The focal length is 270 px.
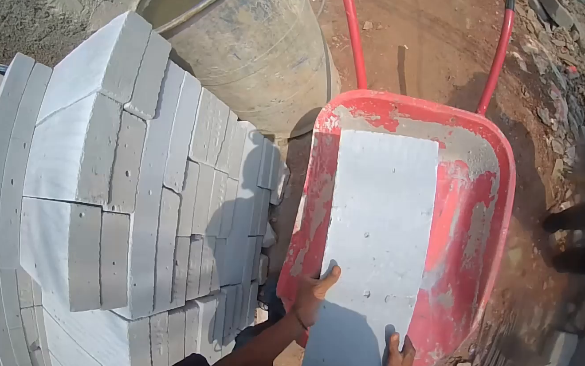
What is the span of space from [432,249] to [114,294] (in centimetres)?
92.0

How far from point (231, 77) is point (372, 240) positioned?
0.647 metres

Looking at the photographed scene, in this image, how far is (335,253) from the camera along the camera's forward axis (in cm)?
49.0

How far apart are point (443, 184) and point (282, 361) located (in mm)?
1082

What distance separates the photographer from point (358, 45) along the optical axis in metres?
0.738

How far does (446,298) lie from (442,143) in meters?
0.509

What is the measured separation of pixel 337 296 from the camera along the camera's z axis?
1.581ft

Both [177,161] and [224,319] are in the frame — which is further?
[224,319]

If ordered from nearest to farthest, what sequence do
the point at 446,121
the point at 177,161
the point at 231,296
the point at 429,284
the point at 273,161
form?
1. the point at 177,161
2. the point at 446,121
3. the point at 429,284
4. the point at 231,296
5. the point at 273,161

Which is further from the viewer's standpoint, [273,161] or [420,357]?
[273,161]

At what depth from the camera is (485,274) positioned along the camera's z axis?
0.629m

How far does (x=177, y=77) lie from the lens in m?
0.575

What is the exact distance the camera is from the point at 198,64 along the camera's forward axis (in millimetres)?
717

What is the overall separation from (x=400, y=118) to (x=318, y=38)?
1.456 feet

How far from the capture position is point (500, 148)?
24.56 inches

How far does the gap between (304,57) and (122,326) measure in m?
0.970

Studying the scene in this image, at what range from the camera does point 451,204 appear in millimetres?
807

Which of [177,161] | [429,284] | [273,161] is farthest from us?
[273,161]

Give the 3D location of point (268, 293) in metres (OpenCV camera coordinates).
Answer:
(-0.109, 0.518, 1.208)

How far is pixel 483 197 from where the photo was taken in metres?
0.705

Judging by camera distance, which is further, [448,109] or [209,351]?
[209,351]

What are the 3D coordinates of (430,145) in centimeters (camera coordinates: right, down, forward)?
(26.4, -7.4, 47.1)

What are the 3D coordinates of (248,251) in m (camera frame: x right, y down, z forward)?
(-0.173, 0.273, 1.051)
